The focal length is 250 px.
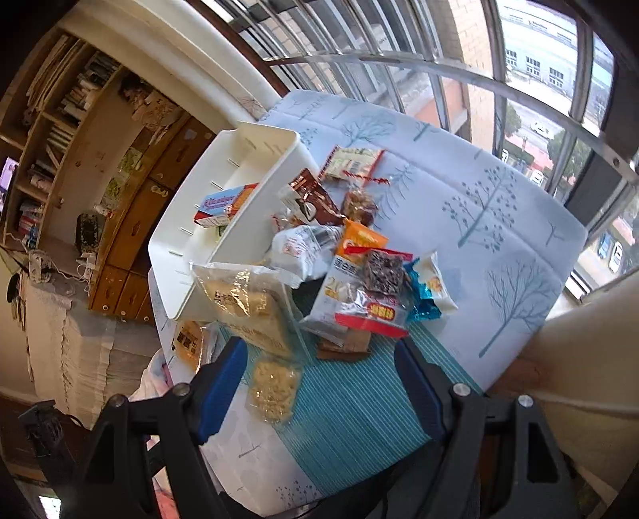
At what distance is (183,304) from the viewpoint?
29.5 centimetres

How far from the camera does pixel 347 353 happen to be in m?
0.256

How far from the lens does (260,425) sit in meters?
0.289

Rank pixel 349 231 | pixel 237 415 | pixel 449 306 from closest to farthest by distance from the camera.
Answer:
1. pixel 449 306
2. pixel 349 231
3. pixel 237 415

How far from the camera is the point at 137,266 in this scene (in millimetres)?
1059

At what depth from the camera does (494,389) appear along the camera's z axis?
0.585 feet

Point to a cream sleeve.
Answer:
[587, 359]

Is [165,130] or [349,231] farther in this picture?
[165,130]

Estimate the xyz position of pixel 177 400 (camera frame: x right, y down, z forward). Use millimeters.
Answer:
(-50, 44, 66)

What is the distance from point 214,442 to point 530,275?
512 mm

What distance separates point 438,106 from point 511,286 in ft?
1.130

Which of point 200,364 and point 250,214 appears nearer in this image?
point 250,214

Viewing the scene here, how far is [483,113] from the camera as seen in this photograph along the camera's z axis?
4.038 feet

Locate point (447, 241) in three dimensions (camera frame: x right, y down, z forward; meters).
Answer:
(0.140, -0.037, 0.243)

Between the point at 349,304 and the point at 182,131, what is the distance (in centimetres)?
103.9

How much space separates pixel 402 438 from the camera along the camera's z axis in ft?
0.676

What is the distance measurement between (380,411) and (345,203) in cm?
23.8

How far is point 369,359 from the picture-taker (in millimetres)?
250

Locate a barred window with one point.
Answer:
[519,100]
